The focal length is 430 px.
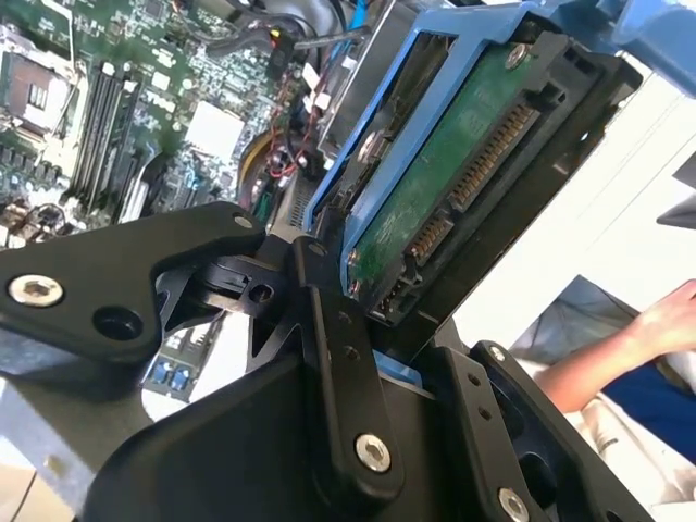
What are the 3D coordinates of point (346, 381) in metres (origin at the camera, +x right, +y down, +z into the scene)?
(0.000, 0.022, 0.076)

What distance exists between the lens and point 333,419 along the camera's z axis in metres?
0.07

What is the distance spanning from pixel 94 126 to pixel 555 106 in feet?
1.49

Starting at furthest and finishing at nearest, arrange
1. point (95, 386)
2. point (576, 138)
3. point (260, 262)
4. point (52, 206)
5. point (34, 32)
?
point (52, 206) → point (34, 32) → point (260, 262) → point (576, 138) → point (95, 386)

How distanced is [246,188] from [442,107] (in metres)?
0.30

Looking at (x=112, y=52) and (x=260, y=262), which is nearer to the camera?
(x=260, y=262)

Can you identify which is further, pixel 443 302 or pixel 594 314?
pixel 594 314

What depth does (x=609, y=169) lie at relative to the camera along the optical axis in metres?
0.48

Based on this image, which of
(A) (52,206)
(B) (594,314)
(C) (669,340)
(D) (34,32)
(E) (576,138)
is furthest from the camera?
(B) (594,314)

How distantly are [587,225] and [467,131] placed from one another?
0.50 meters

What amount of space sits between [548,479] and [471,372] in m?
0.03

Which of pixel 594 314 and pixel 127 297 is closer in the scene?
pixel 127 297

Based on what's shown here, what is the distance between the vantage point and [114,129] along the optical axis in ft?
1.38

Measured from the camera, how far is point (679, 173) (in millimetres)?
528

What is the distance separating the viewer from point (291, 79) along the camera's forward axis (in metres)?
0.40

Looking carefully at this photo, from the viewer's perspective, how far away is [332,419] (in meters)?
0.07

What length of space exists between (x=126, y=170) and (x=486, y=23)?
0.43 meters

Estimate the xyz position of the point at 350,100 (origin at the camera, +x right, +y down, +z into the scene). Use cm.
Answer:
(0.3, -11.3, 30.6)

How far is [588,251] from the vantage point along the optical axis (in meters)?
0.55

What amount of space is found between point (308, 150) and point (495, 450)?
1.092 ft

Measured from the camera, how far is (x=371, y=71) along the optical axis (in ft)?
0.99

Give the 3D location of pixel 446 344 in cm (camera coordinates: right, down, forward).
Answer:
(2.7, 2.3, 11.4)

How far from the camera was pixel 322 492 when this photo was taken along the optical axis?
63 mm
